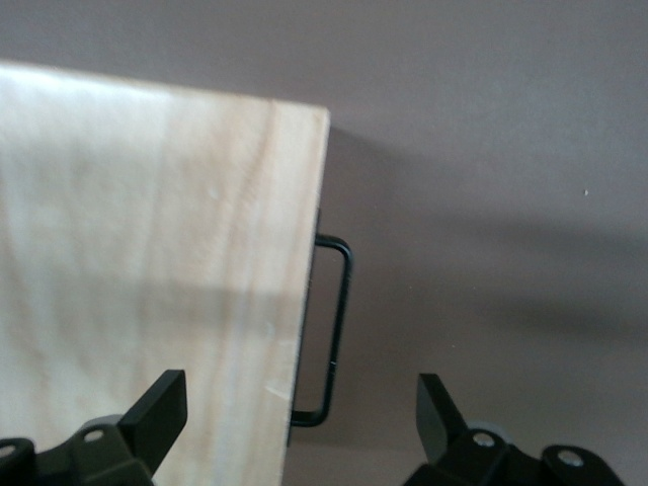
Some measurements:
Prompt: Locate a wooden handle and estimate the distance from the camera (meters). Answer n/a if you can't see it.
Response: n/a

Prompt: Measure the sideways offset of the handle located at (336, 324) from the jaws. Use meters. Answer n/a if you can't see it.
Response: Right 0.018 m

